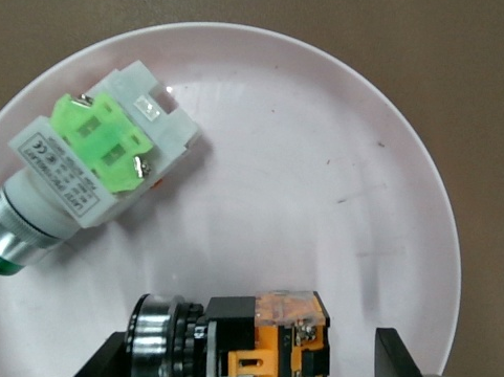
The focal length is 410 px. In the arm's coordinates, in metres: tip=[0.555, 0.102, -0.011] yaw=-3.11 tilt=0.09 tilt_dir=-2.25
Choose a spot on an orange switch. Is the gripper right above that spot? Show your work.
Orange switch: at (260, 352)
Going straight down, the gripper lands at: (257, 339)
Offset right in the picture ≈ 0.001 m
Offset up in the picture ≈ 0.009 m (measured in the arm's xy plane; from this camera angle, the point appears below the landing spot)
Picture right, in the arm's axes = (cos(yaw), sin(yaw)) = (cos(-3.11), sin(-3.11)) = (-1.000, -0.032)
Picture up, in the arm's axes = (-sin(yaw), cos(yaw)) = (0.032, -1.000)
Move = offset right × picture right + offset up × picture up = 0.001 × (-1.000, -0.032) + 0.009 × (0.032, -1.000) = (-0.001, -0.009) m
New position = tip + move = (0.555, 0.102) + (-0.001, -0.009) = (0.554, 0.093) m
Length of the move = √((-0.001)² + (-0.009)²) = 0.009 m
Lined up (within 0.02 m)? 0.009 < 0.02, so yes
